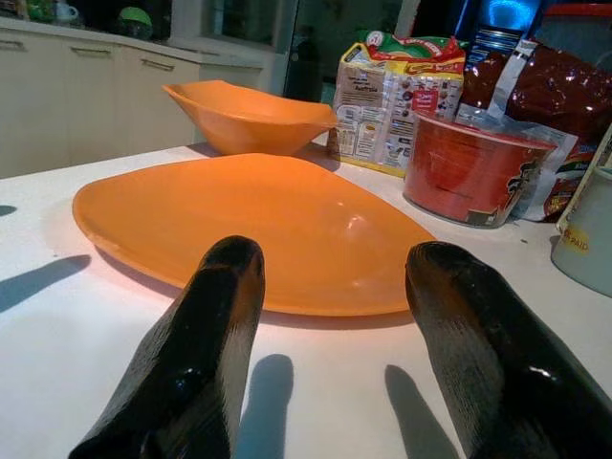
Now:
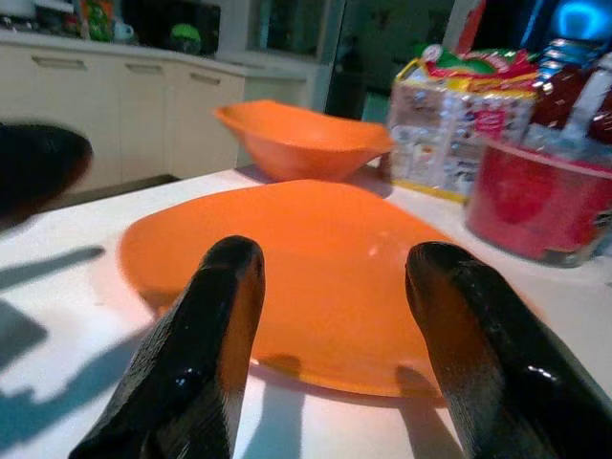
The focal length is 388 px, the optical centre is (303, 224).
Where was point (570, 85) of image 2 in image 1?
[494, 69]
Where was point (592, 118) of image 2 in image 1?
[510, 97]
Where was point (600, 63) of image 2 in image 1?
[516, 48]
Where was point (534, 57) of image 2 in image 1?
[466, 44]
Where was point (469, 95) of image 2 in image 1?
[406, 76]
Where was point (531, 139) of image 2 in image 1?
[461, 117]
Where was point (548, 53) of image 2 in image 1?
[478, 40]
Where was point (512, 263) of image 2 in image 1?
[442, 225]
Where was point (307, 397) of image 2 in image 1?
hidden
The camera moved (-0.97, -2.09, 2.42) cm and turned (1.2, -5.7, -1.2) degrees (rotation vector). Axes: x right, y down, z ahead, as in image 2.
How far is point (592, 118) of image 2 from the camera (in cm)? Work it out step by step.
Match in image 1: (510, 97)
Lens distortion: small
Corrected for the turn = (510, 97) rotated by (-1.2, 5.7, 1.2) degrees = (564, 103)
Disparity in x = 564 - 592 = -28 px
Pixels from centre = 564 - 303 = 261 px
Depth = (focal length × move right - pixels from centre × move ahead) / disparity = (388 × (-0.97) - 261 × 2.42) / (-28) = (-376.36 - 631.62) / (-28) = -1007.98 / (-28) = 36.0 cm
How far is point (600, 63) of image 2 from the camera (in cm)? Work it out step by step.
Match in image 1: (516, 48)
Lens distortion: small
Corrected for the turn = (516, 48) rotated by (-1.2, 5.7, 1.2) degrees = (571, 52)
Disparity in x = 571 - 600 = -29 px
Pixels from centre = 571 - 303 = 268 px
Depth = (focal length × move right - pixels from centre × move ahead) / disparity = (388 × (-0.97) - 268 × 2.42) / (-29) = (-376.36 - 648.56) / (-29) = -1024.92 / (-29) = 35.3 cm
